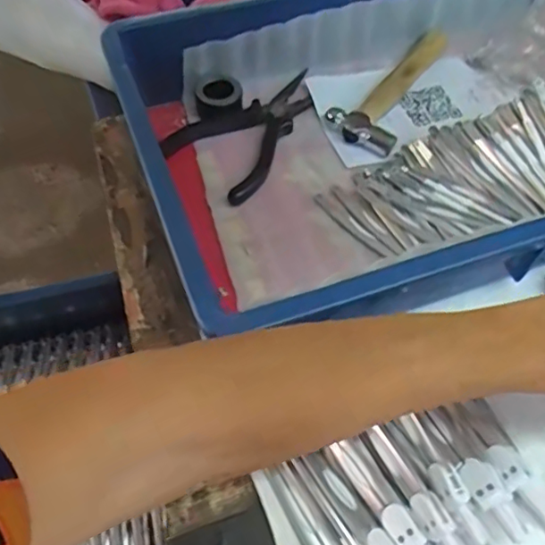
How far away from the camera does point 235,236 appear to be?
0.423 meters

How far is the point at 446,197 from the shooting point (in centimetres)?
40.7

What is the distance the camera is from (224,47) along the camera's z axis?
1.552ft

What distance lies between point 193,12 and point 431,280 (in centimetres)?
29.3

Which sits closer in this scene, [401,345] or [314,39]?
[401,345]

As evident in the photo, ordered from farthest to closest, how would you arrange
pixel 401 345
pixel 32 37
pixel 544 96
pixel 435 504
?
1. pixel 32 37
2. pixel 544 96
3. pixel 435 504
4. pixel 401 345

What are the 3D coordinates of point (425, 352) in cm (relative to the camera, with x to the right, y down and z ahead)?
(6.4, 3.3, 23.8)

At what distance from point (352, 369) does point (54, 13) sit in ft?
2.081

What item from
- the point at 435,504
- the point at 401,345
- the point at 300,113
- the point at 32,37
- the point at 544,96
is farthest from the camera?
the point at 32,37

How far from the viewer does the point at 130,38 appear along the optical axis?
442 millimetres

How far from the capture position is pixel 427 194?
0.410 m

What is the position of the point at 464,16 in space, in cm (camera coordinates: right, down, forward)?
(17.5, -23.4, 53.3)

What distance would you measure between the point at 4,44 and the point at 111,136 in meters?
0.329

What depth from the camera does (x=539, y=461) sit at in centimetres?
32.4

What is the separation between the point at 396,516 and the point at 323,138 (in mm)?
293

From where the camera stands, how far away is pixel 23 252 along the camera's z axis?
4.592ft

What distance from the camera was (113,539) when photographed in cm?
44.5

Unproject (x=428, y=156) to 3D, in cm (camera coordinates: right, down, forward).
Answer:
(11.6, -8.6, 43.2)

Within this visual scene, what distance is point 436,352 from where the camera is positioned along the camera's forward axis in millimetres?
239

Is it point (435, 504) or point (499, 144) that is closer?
point (435, 504)

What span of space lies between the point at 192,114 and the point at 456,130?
0.689 feet

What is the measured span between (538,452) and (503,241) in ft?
0.404

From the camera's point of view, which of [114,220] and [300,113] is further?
[300,113]
